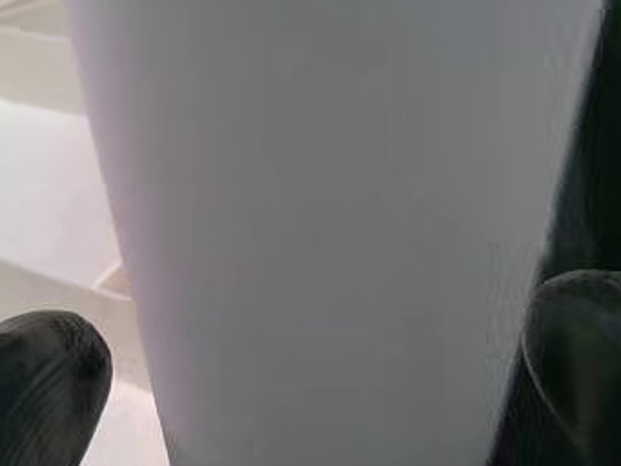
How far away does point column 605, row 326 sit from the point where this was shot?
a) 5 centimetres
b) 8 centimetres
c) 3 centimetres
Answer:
b) 8 centimetres
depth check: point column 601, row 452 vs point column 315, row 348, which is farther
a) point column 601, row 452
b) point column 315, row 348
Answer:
a) point column 601, row 452
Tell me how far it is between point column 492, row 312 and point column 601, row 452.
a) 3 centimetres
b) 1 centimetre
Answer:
a) 3 centimetres
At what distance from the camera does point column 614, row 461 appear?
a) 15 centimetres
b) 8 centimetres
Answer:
b) 8 centimetres
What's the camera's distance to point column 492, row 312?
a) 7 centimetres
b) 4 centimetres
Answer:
a) 7 centimetres
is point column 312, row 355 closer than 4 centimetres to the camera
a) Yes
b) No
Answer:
b) No
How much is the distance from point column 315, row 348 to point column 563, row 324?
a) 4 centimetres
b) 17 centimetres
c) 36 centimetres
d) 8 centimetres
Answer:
a) 4 centimetres
